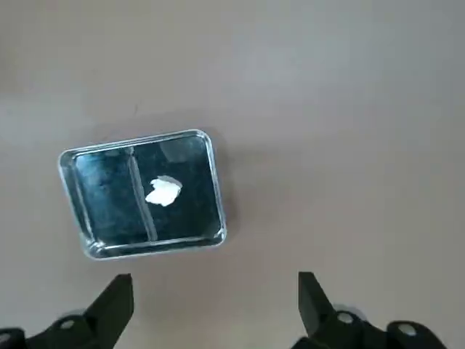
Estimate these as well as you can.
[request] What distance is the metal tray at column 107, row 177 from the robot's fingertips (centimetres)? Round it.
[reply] 40 centimetres from the fingertips.
